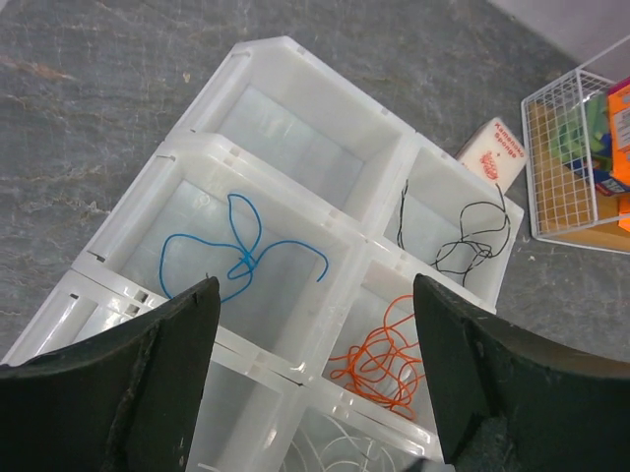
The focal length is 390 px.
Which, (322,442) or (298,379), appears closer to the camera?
(298,379)

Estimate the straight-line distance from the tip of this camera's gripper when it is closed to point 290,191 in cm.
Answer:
15.7

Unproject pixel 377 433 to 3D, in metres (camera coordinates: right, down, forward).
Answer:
(0.042, 0.145, 0.283)

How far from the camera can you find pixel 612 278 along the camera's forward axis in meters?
0.54

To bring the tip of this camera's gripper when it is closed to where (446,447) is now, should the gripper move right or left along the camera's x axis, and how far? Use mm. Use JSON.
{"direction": "right", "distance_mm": 39}

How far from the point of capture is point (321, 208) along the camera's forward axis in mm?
302

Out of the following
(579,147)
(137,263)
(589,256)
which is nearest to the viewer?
(137,263)

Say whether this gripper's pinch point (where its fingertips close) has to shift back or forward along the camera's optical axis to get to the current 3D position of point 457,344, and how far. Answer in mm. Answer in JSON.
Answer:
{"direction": "back", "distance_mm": 48}

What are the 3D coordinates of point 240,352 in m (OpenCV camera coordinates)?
(-0.054, 0.078, 0.260)

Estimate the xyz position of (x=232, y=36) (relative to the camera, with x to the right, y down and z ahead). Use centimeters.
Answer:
(-9.0, -20.4, 39.0)

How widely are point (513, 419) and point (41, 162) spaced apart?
1.189ft

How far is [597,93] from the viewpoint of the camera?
0.49 meters

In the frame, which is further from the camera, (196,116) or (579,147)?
(579,147)

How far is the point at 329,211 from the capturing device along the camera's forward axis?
304mm

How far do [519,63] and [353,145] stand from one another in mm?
333

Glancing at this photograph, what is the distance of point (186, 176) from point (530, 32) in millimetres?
554

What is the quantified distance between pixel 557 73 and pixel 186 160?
1.876ft

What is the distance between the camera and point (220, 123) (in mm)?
361

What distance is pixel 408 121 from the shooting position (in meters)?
0.45

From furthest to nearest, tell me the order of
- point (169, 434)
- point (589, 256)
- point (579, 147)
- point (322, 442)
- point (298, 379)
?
point (589, 256), point (579, 147), point (322, 442), point (298, 379), point (169, 434)

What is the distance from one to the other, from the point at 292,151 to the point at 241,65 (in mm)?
92

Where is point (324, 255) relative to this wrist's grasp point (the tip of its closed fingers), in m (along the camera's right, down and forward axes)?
(0.005, -0.004, 0.186)

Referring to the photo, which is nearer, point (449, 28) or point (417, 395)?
point (417, 395)

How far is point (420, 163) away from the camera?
37.0cm

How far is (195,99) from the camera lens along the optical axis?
1.079 feet

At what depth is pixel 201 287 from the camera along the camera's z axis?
0.13m

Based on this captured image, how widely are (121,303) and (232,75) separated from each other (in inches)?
8.35
